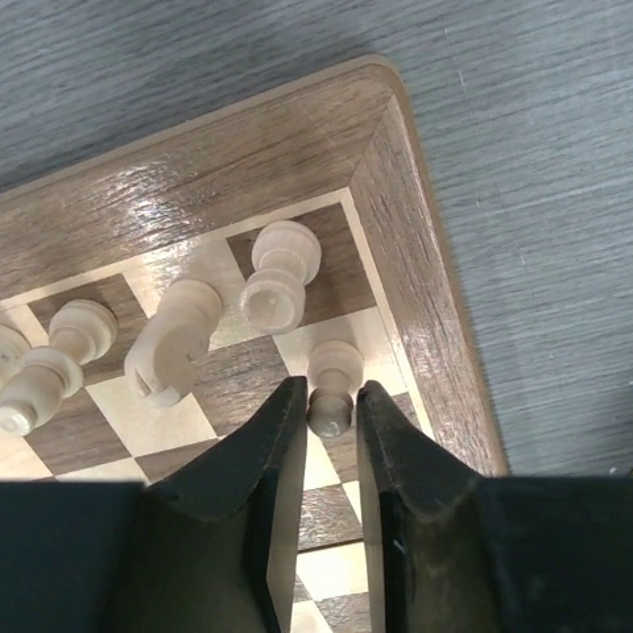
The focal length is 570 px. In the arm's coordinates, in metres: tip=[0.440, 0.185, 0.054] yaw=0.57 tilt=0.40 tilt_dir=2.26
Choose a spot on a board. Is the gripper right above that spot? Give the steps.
Board: pixel (143, 218)
Spot straight below the gripper: (328, 392)
Error right in the picture ≈ -0.048 m
Error up in the picture ≈ 0.042 m
Picture right, in the arm's axes = (cos(yaw), sin(yaw)) = (cos(0.57), sin(0.57)) = (0.842, 0.540)
Picture up, in the arm's axes = (-sin(yaw), cos(yaw)) = (-0.540, 0.842)
Move = error right × picture right + error up × picture up = -0.048 × (0.842, 0.540) + 0.042 × (-0.540, 0.842) = (-0.063, 0.009) m
New position = tip + move = (0.440, 0.185) + (-0.063, 0.009) = (0.377, 0.194) m
Length of the move = √((-0.063)² + 0.009²) = 0.064 m
Lined up (within 0.02 m)? 0.064 ≥ 0.02, so no
